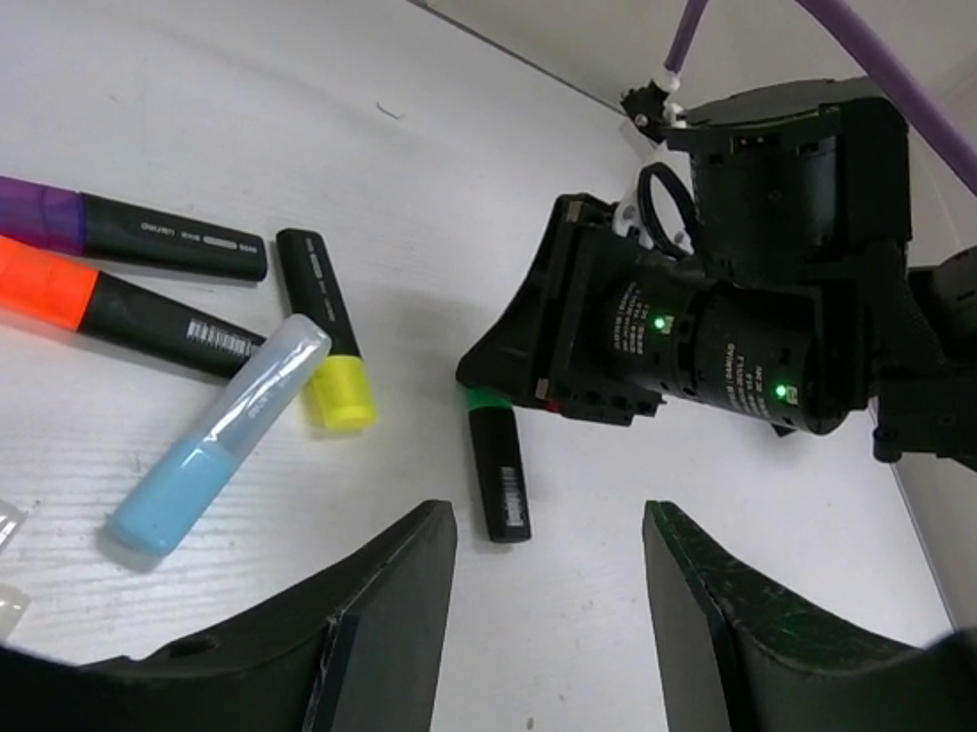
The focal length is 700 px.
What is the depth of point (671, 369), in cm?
28.5
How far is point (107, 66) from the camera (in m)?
0.32
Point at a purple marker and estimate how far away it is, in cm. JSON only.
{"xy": [125, 221], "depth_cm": 28.0}
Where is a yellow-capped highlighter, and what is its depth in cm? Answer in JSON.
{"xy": [342, 392], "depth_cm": 31.8}
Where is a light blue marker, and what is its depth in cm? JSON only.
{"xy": [216, 437], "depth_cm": 26.7}
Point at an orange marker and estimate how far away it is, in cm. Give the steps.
Pixel: (125, 309)
Opposite edges: (114, 343), (133, 285)
Size in the image = √((133 - 114)² + (343 - 285)²) = 61 px
True size ≈ 2.4 cm
Depth = focal length × true size / size in the image = 700 × 2.4 / 61 = 27.5 cm
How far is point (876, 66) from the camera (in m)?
0.18
